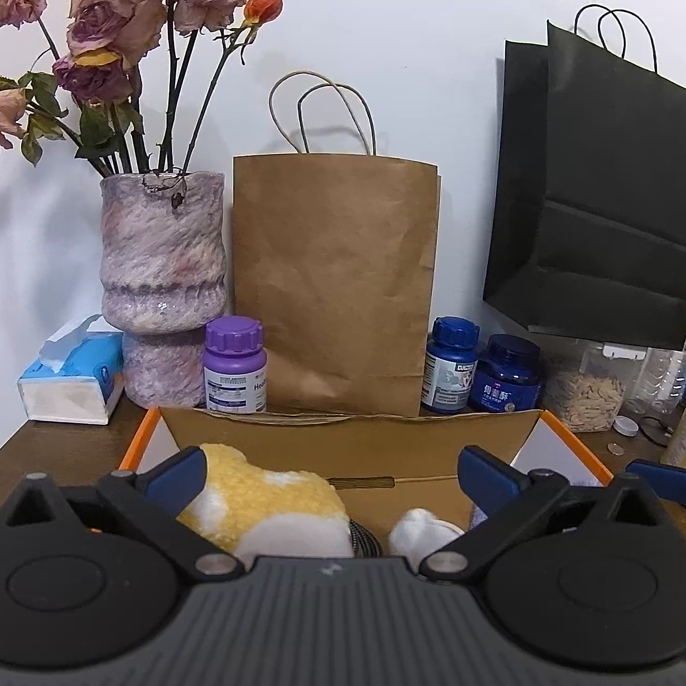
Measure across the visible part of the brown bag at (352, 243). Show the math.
Actual size ≈ 20.7 cm
Opposite edges: (232, 236), (435, 249)
Apparent size = √((435 - 232)² + (249 - 236)²) = 203 px
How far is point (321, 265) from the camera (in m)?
0.371
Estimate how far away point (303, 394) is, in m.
0.413
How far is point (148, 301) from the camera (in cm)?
32.7
